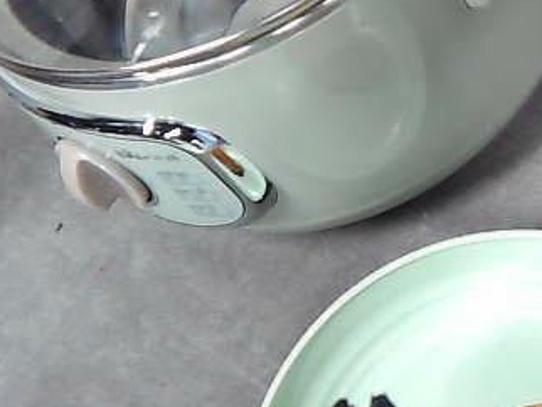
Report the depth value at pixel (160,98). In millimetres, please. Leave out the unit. 252
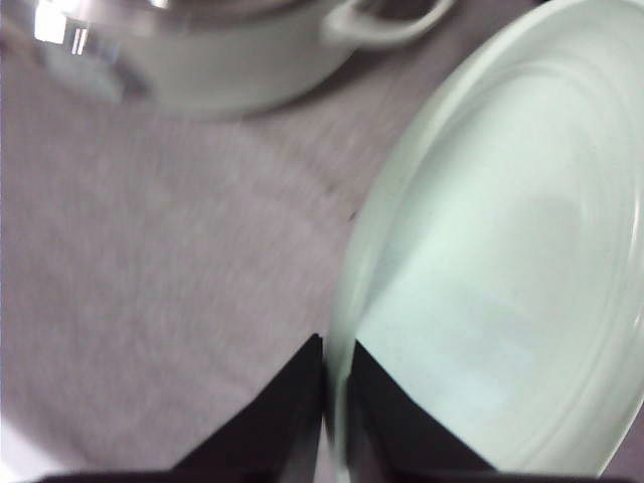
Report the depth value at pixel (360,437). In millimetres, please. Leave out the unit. 85
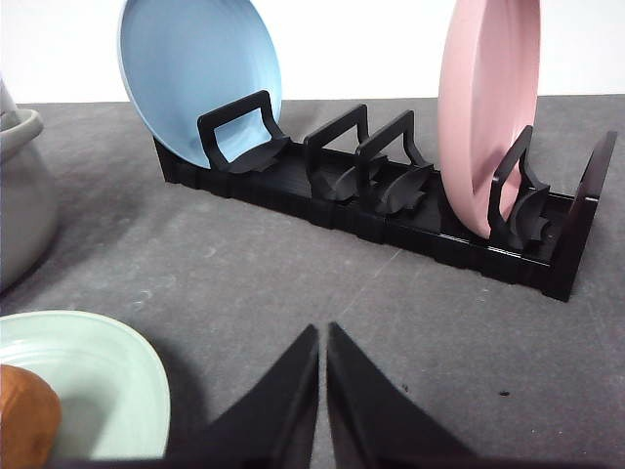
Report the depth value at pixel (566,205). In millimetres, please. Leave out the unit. 375
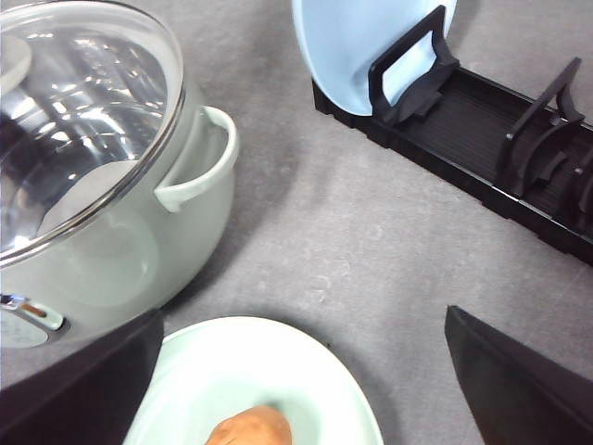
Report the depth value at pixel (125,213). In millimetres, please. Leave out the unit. 242
